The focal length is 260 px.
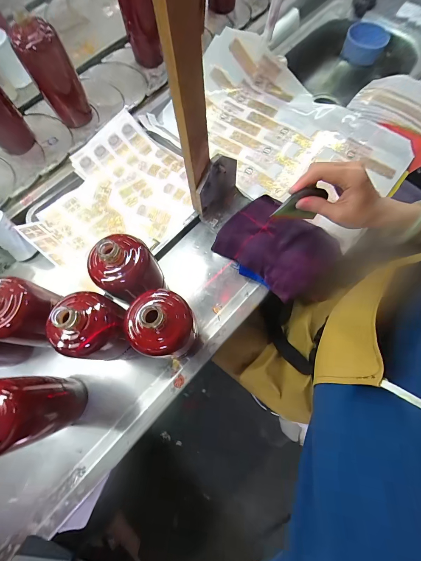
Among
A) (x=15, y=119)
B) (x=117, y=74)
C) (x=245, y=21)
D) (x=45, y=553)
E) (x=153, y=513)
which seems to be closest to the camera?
(x=45, y=553)

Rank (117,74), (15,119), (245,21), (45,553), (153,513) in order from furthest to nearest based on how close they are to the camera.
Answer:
(153,513) > (245,21) > (117,74) > (15,119) > (45,553)

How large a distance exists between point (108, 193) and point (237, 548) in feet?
3.772

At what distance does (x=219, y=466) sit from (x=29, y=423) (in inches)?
35.41

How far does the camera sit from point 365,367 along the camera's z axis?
242 mm

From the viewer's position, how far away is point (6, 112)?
1.637 ft

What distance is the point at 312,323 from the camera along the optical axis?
1.558ft

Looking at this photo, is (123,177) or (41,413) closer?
(41,413)

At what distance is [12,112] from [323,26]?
36.03 inches

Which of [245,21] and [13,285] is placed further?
[245,21]

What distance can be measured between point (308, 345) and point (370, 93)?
64.9cm

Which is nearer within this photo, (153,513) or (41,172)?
(41,172)

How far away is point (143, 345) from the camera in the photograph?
0.950ft

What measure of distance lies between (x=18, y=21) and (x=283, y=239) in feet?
1.909

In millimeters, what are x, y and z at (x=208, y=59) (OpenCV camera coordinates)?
(-4, -517, 597)

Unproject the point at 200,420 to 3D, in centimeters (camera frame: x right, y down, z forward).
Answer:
(-4.1, 57.3, 104.5)

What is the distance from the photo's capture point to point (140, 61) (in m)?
0.635

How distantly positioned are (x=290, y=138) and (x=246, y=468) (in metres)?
1.126

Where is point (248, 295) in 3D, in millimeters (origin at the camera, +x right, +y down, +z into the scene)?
(70, 27, 471)

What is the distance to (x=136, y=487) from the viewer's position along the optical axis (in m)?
0.917

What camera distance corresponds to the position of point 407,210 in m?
0.351

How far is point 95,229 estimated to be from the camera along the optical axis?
0.519 meters

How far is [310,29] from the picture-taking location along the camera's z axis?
787 mm
